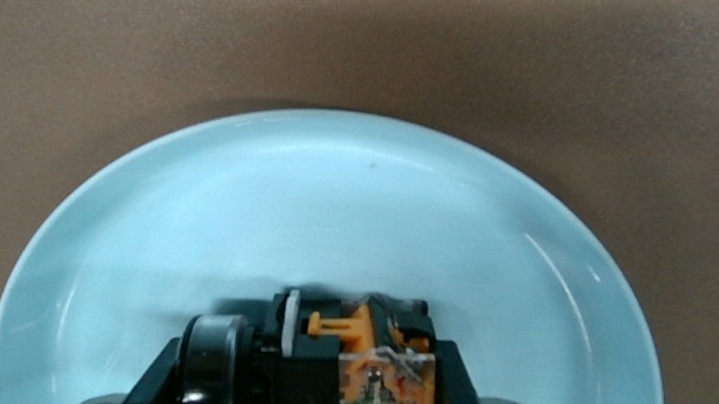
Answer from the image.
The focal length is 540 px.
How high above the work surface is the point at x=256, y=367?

Around 28 millimetres

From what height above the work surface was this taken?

Around 143 millimetres

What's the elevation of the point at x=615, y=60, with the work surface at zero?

Around 0 millimetres

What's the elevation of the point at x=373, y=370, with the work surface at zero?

Around 30 millimetres

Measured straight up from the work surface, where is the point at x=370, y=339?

Around 22 millimetres

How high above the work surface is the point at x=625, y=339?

Around 17 millimetres

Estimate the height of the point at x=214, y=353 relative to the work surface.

Around 31 millimetres

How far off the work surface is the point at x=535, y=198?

Around 16 millimetres

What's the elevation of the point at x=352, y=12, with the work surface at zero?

Around 0 millimetres

